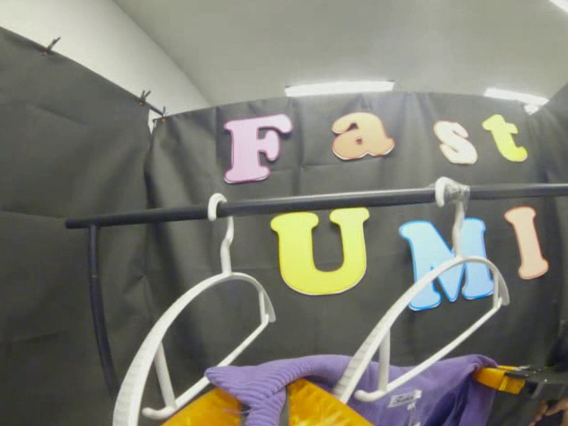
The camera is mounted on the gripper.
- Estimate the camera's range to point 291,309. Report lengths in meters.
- 0.880 m.
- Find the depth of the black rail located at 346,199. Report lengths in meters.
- 0.293 m.
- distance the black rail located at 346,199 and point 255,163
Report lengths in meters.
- 0.871 m.
